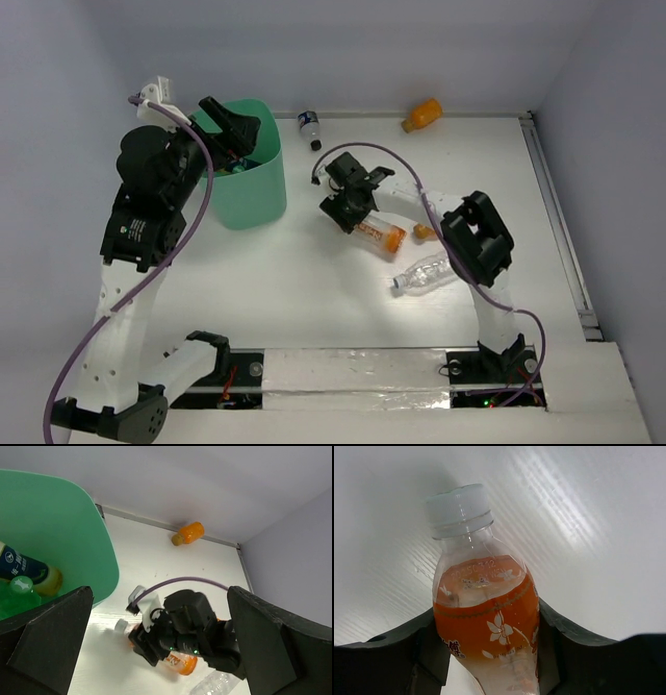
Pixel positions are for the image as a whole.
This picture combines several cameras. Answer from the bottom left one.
Query: how far from the bin seen at (105, 547) are the gripper tips right now
I need it in cm. No need to be exact.
Result: 23 centimetres
Query: gripper pushed 30 centimetres where it points... still short of the dark blue label seen at (14, 565)? (Y/N)
Result: N
Query: Which way is the dark blue label seen at (14, 565) from the fingertips, left or right, and how far? I need it in cm. No need to be exact.
Result: 24 centimetres left
Query: From the fingertips, how far forward (along the gripper axis) is the green bottle seen at (18, 591)? I need it in cm. No need to be exact.
Result: 10 centimetres
Query: Check whether the green bottle seen at (18, 591) lies right of the TCP. (Y/N)
Result: N
